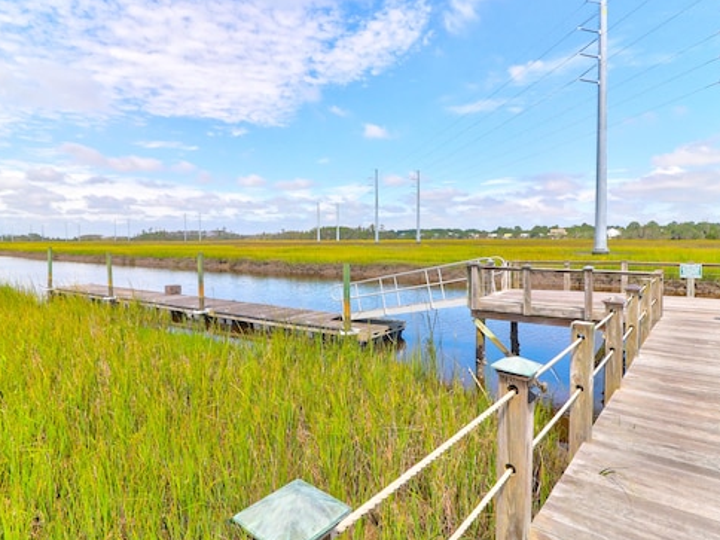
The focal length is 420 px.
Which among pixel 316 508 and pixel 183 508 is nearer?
pixel 316 508

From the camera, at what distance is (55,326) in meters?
7.95

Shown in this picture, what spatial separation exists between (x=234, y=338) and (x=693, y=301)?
42.6ft

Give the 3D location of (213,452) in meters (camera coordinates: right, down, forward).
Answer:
(-1.37, 1.70, 3.97)

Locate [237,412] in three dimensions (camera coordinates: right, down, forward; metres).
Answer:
(-1.35, 1.57, 4.66)

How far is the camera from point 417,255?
129ft

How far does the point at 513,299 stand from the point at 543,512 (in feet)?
28.6

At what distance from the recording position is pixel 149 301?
1579 cm

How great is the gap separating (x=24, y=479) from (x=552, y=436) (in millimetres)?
5274

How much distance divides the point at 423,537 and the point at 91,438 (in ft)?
10.5

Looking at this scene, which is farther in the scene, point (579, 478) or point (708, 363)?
point (708, 363)

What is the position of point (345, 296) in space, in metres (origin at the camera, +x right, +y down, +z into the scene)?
(-0.37, 0.70, 10.95)

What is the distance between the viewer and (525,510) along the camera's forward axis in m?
2.55

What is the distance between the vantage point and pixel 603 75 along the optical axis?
2772 centimetres

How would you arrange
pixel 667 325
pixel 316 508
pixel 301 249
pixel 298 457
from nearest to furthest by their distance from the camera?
pixel 316 508, pixel 298 457, pixel 667 325, pixel 301 249

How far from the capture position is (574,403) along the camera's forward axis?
3788 millimetres

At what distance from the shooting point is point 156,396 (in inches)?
196

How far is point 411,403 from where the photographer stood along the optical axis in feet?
17.2

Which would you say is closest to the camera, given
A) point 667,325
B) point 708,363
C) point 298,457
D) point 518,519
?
point 518,519

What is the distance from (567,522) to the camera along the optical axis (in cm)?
281

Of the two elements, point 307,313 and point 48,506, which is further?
point 307,313

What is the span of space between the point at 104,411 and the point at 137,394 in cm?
40

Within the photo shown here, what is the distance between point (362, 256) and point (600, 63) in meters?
23.4
